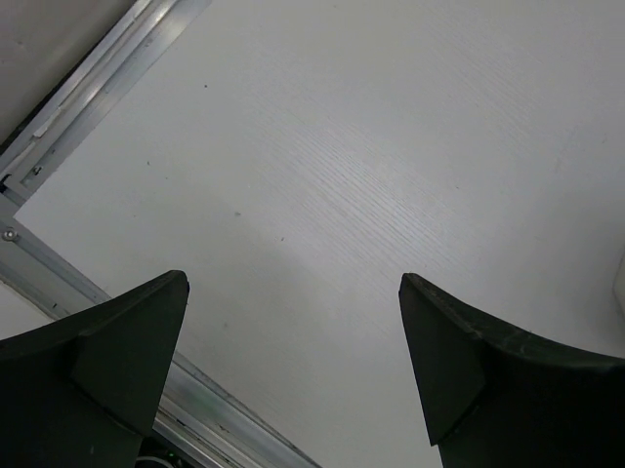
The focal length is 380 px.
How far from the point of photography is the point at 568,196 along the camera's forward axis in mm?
390

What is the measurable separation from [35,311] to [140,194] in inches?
5.49

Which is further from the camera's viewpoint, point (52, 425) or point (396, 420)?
point (396, 420)

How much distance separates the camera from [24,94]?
380 mm

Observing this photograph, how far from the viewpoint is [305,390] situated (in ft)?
1.184

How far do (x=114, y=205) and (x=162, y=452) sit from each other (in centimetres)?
22.9

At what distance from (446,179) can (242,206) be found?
0.203 metres

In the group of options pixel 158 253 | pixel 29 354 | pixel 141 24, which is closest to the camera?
pixel 29 354

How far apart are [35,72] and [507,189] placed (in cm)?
48.4

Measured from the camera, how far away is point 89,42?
39.2 cm

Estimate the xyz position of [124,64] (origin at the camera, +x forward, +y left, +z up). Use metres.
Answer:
(0.379, 0.180, 0.173)

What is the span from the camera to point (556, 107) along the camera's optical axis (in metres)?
0.393

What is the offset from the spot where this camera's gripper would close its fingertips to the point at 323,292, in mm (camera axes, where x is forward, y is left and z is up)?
(218, -23, -35)

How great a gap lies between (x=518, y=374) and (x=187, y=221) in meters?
0.331

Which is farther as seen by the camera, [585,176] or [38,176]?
[585,176]

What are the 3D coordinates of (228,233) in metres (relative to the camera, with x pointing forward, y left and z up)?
(0.363, 0.073, 0.004)

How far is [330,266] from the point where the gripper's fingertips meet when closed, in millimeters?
222

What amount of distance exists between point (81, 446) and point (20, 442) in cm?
1.8

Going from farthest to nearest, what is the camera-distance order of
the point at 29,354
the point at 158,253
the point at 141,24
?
the point at 141,24
the point at 158,253
the point at 29,354

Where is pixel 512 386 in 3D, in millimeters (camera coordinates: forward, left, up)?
(69, -38, -27)

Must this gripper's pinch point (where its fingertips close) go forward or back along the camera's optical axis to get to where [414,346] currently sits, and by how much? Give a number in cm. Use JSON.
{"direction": "back", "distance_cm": 1.9}

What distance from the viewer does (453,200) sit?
381 mm

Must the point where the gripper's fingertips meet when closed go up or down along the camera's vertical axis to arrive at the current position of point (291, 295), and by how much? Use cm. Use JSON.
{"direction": "down", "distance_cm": 3.9}

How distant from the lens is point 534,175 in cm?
38.8

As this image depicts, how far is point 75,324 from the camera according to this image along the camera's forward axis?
0.091 m

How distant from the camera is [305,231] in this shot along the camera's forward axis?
14.52 inches

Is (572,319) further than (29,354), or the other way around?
(572,319)
